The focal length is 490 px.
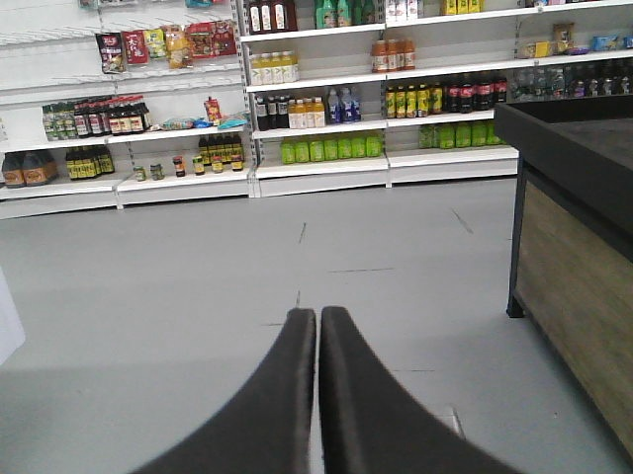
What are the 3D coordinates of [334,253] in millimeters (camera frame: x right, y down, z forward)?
(106, 152, 2346)

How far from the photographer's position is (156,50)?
3267mm

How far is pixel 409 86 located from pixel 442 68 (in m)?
0.23

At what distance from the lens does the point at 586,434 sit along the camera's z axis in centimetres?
123.9

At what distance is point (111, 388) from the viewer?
1571mm

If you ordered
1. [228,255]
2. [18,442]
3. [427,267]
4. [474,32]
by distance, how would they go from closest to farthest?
[18,442] → [427,267] → [228,255] → [474,32]

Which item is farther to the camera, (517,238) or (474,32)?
(474,32)

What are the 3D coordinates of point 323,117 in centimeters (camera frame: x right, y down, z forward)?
(7.3, -67.4, 314.1)

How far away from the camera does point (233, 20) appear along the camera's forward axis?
3.23 meters

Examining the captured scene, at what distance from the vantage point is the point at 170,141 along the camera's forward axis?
3513 millimetres

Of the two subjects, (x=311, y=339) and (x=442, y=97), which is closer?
(x=311, y=339)

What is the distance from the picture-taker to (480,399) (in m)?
1.38

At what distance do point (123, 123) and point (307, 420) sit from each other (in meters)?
3.43

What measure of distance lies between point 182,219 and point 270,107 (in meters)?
0.93

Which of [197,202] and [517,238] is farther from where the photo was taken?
[197,202]

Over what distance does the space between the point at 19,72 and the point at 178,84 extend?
42.29 inches

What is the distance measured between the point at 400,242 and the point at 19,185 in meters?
2.68

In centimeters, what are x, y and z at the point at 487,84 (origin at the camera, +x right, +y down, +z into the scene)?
(110.7, -87.4, 312.3)

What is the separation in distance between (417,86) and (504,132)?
1795mm

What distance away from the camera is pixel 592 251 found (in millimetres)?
1141

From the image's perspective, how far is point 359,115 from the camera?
3227 millimetres

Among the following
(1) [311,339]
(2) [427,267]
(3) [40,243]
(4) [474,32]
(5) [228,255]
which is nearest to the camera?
(1) [311,339]

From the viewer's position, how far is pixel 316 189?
10.598 ft
